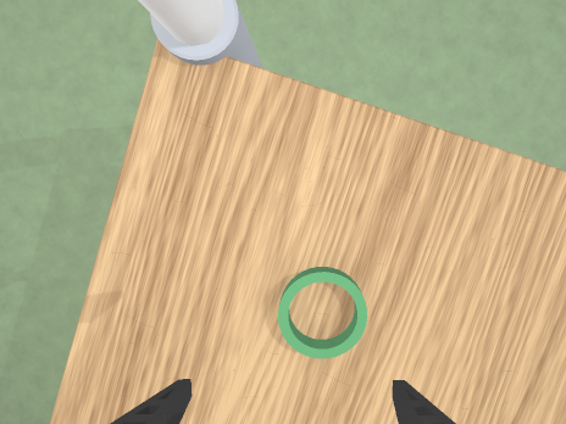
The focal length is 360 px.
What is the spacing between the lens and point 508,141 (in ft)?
4.184

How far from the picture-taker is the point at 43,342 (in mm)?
1472

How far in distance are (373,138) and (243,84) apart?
155mm

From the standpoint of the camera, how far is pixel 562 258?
0.394 metres

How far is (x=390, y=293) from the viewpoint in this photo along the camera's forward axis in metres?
0.412

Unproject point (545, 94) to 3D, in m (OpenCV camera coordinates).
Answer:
(0.976, -0.436, 1.249)

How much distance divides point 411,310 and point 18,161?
1511mm

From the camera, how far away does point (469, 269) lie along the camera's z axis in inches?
15.86

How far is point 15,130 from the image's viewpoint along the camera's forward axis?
1404mm

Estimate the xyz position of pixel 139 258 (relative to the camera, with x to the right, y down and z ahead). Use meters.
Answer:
(-0.159, 0.053, 0.429)

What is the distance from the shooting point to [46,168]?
4.622ft

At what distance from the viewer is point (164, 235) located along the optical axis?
1.394 ft

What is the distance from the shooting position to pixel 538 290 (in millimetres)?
399

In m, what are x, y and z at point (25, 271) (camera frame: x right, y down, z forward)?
(-0.942, 0.219, 1.451)
